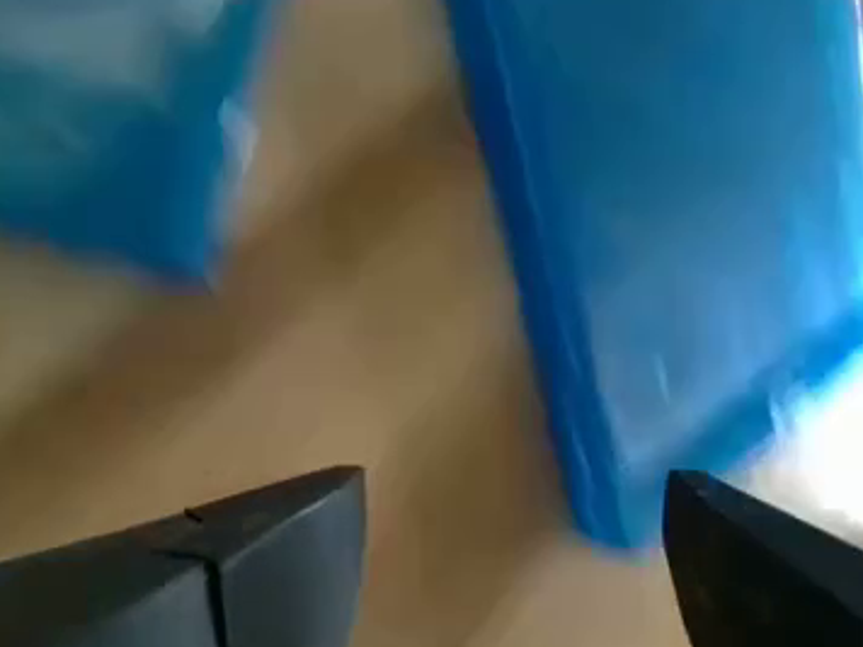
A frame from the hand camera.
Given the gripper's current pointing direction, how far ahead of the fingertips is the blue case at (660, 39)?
3.8 inches

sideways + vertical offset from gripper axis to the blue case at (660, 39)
right: 1.5 inches, up: 2.5 inches

